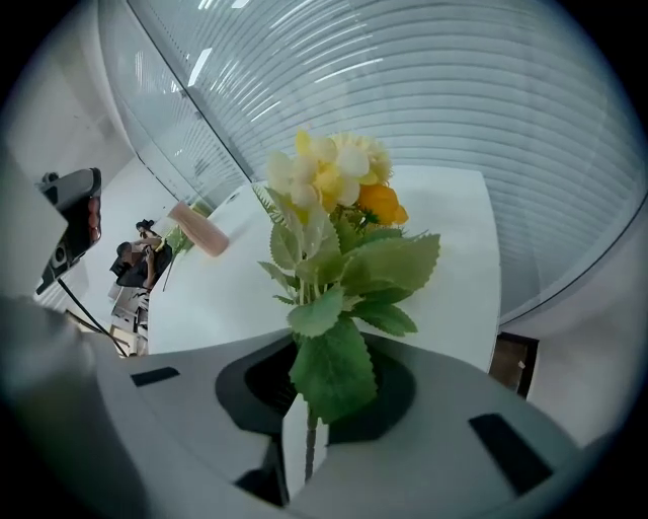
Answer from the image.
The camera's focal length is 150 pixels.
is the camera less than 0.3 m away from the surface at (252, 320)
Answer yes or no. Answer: yes
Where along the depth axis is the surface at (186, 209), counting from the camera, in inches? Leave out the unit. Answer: 9.0
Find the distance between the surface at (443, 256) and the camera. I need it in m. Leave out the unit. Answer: 0.121
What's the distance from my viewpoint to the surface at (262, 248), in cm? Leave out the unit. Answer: 24.0
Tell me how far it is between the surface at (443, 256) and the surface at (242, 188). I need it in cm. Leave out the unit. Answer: 68.7
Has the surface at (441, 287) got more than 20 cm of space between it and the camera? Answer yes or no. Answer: no
